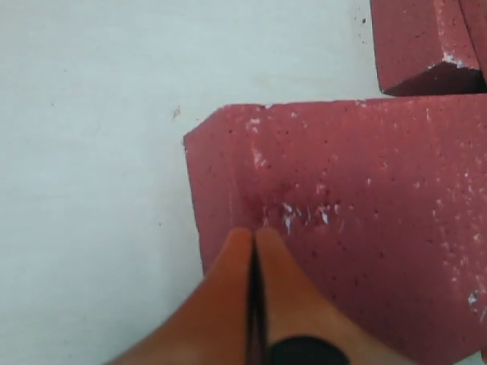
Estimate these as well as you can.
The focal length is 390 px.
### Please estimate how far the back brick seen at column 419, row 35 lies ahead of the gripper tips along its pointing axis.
In the gripper's forward direction, the gap from the tips to the back brick seen at column 419, row 35 measures 138mm.

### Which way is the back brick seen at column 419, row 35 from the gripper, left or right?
Relative to my fingers, the back brick seen at column 419, row 35 is on my right.

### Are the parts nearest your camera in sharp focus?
No, they're blurry.

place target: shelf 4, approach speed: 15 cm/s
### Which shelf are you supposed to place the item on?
Shelf 4

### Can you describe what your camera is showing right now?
A large, worn dark red block lies on a pale surface, with more red blocks at the top right and blurry orange gripper fingers at the bottom.

